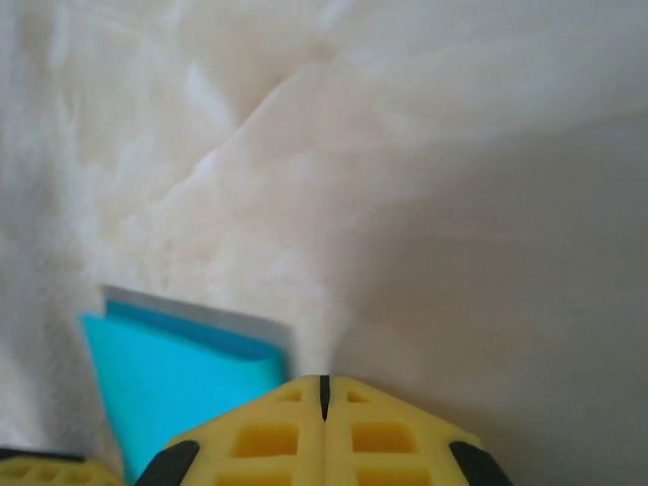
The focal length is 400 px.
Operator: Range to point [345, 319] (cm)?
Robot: 9.1 cm from the camera.
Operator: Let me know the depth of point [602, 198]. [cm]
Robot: That's 6.0 cm.
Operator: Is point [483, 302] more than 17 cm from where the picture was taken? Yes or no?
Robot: No.
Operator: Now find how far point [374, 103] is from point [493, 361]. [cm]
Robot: ~5.5 cm
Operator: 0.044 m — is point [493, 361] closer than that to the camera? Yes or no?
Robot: No.
